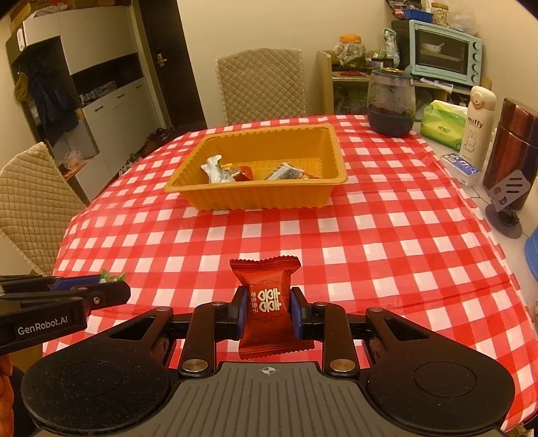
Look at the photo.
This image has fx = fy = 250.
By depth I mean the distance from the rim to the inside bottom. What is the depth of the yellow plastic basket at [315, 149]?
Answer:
2.5 inches
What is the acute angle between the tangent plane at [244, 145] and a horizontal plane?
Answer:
74°
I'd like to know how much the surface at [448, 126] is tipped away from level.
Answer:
66°
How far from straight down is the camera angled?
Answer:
49°
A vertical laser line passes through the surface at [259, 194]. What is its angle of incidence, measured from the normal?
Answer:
74°
